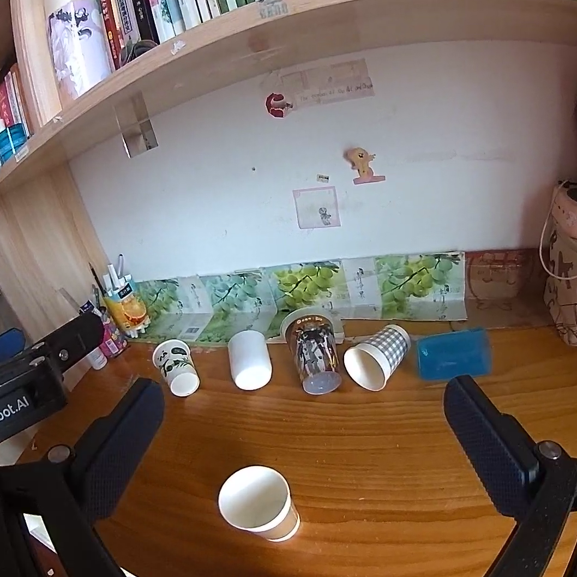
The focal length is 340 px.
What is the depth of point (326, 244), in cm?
58.2
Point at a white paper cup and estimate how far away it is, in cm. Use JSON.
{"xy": [371, 360], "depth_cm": 46.1}
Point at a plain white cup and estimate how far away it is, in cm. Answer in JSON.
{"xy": [247, 348], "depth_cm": 52.3}
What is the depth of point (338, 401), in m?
0.458
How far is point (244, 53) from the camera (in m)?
0.250
